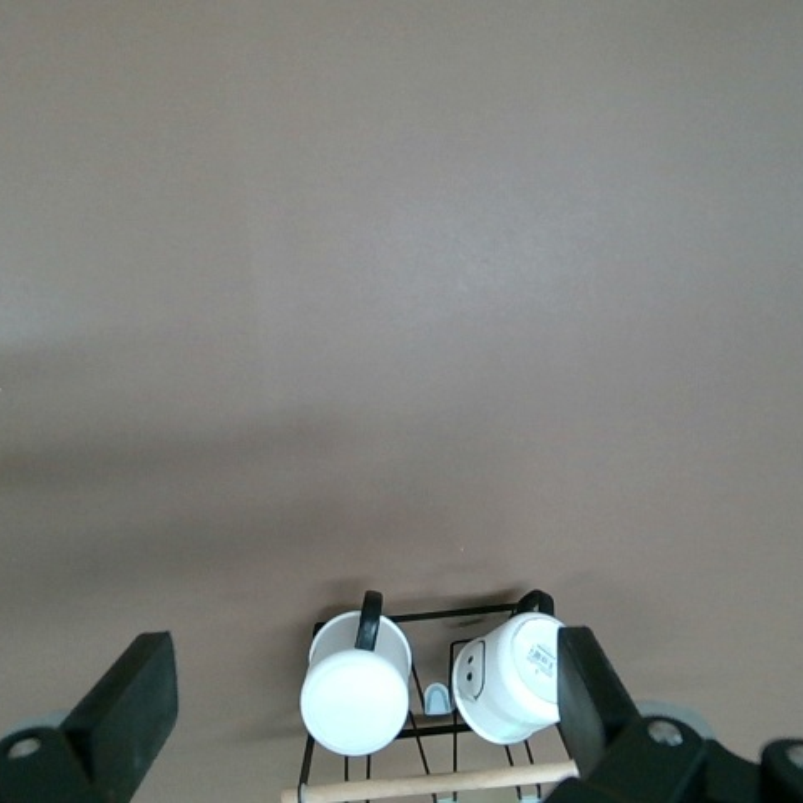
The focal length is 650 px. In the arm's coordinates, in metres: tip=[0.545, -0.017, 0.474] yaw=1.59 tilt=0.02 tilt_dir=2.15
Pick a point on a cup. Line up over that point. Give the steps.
Cup: pixel (357, 693)
Going straight down, the gripper lands at: (386, 414)
Error right in the image ~ -0.025 m
Error up in the image ~ -0.204 m
Image right, in the arm's axes = (cos(yaw), sin(yaw)) = (cos(1.59), sin(1.59)) = (-0.019, 1.000)
Image up, in the arm's axes = (-sin(yaw), cos(yaw)) = (-1.000, -0.019)
Move = error right * image right + error up * image up = -0.025 * (-0.019, 1.000) + (-0.204) * (-1.000, -0.019) = (0.204, -0.021) m
Goal = tip + move = (0.545, -0.017) + (0.204, -0.021) = (0.749, -0.038) m
Distance to move = sqrt(0.204**2 + (-0.021)**2) = 0.205 m
Lined up before the move (within 0.02 m)? 0.205 >= 0.02, so no
